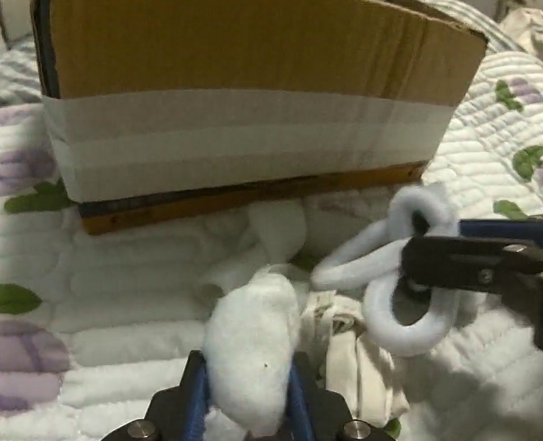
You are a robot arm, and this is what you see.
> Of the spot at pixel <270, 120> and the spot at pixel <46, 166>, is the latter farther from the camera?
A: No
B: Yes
B: Yes
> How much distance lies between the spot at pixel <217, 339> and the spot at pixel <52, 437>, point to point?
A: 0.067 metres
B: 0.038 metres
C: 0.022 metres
A: 0.067 metres
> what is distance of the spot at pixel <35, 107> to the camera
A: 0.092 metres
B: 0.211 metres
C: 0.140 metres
B: 0.211 metres
